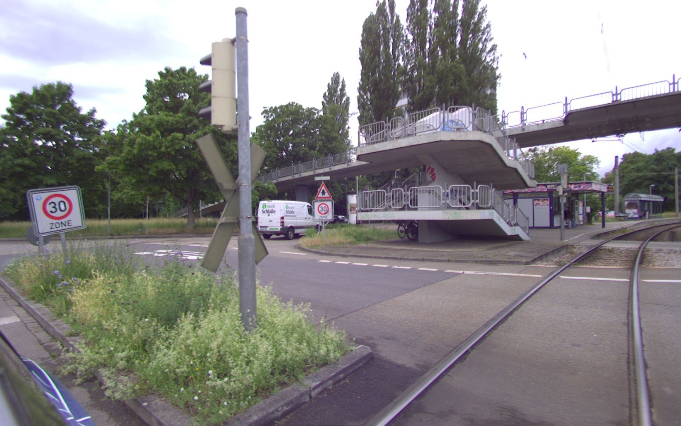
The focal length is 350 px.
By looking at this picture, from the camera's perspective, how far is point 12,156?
26107mm

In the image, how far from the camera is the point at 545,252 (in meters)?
11.8

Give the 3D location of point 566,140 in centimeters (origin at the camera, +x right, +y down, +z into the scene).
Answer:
(1261, -380, 1926)

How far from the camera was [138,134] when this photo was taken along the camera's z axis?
27.3 metres

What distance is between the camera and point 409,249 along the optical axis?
1440cm

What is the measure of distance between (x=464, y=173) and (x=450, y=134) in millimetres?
4368

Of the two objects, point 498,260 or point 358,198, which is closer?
point 498,260

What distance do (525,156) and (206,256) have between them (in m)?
14.9

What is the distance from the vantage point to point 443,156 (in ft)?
50.9

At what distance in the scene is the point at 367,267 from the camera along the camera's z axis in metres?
10.1

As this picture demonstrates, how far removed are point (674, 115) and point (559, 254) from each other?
31.2 feet

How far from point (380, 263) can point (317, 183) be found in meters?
23.6

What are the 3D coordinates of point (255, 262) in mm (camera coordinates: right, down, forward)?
(-2683, 1642, 11868)

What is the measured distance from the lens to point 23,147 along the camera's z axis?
1051 inches

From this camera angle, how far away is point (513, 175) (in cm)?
1634

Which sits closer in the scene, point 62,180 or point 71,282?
point 71,282

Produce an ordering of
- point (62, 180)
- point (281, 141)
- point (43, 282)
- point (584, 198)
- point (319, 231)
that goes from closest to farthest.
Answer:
point (43, 282) < point (319, 231) < point (62, 180) < point (584, 198) < point (281, 141)

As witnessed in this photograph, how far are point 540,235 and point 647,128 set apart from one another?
23.2 feet

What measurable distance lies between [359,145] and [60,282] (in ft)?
39.5

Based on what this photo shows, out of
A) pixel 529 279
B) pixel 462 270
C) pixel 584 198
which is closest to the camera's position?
pixel 529 279

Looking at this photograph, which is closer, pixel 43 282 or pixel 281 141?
pixel 43 282

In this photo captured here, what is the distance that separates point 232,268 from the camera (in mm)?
10554

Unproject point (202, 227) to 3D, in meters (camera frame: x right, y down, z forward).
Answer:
(-13.29, 1.51, 35.36)
